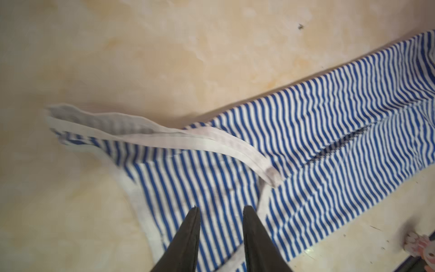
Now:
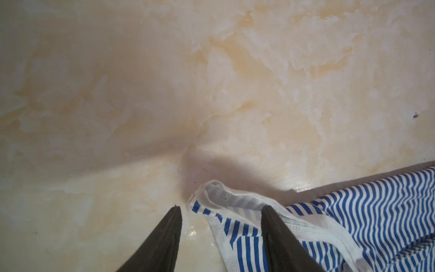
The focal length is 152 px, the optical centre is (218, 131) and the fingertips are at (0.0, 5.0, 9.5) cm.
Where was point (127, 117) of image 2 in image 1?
out of view
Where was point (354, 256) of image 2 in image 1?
[263, 166]
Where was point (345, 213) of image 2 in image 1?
[244, 128]
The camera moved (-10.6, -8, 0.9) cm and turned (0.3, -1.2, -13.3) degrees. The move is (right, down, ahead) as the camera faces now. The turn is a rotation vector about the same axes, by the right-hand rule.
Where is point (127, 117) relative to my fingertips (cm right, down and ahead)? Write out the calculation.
In image 1: out of view, so can't triangulate
Depth by eye ≈ 12.4 cm
Right of the camera = (x - centre x) × depth / focal length = (127 - 218) × 12.4 / 152 = -7.4 cm
Down from the camera = (y - centre y) × depth / focal length = (117 - 131) × 12.4 / 152 = -1.1 cm
From the fingertips = (right, down, depth) - fingertips = (-7.4, -1.1, 12.4) - (0.0, 5.0, 9.5) = (-7.4, -6.1, 2.9) cm
Is that point where the fingertips would close? no
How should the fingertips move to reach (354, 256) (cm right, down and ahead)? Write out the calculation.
In image 1: (263, 166)
Lens distortion: small
Without the rotation = (263, 166) rotated by (-0.3, 1.2, 13.3) degrees = (257, 177)
Disparity in x = 257 - 354 = -97 px
Pixels from centre = 257 - 218 = 39 px
Depth = (focal length × move right - pixels from centre × move ahead) / disparity = (152 × (-10.6) - 39 × 0.9) / (-97) = (-1611.2 - 35.1) / (-97) = -1646.3 / (-97) = 17.0 cm
Right of the camera ≈ 15.2 cm
Down from the camera ≈ 13.1 cm
From the fingertips = (right, down, depth) - fingertips = (15.2, 13.1, 17.0) - (0.0, 5.0, 9.5) = (15.2, 8.1, 7.5) cm
Is that point where the fingertips would close? no
